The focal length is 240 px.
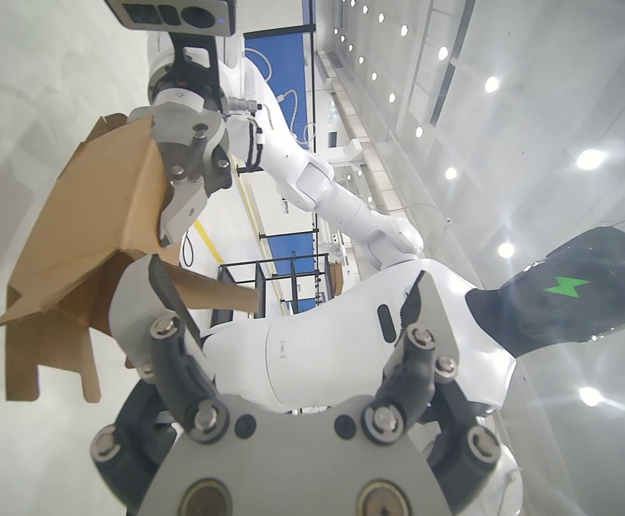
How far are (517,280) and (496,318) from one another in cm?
8.6

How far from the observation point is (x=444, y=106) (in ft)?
13.591

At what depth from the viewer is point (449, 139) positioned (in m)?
4.201

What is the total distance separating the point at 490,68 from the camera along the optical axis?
10.569 ft

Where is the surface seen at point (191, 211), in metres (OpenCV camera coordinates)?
(-0.074, -0.035, 0.161)

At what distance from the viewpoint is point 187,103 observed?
0.181 metres

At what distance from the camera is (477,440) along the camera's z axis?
6.1 cm

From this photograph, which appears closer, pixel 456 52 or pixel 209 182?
pixel 209 182

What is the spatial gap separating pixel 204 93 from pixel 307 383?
1.570ft

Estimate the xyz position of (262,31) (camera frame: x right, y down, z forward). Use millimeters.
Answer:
(-340, -2189, 2100)

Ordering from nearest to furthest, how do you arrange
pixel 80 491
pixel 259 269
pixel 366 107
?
pixel 80 491
pixel 259 269
pixel 366 107

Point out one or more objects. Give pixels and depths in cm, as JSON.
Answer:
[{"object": "carton", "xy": [84, 220], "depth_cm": 11.6}]

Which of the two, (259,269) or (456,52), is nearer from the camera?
(259,269)

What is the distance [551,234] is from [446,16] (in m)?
3.949

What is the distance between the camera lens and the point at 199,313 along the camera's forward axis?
182.9cm

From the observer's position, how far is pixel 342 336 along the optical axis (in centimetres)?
45.2

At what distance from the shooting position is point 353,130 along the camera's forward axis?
239.62 inches

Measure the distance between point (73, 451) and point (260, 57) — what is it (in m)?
3.005
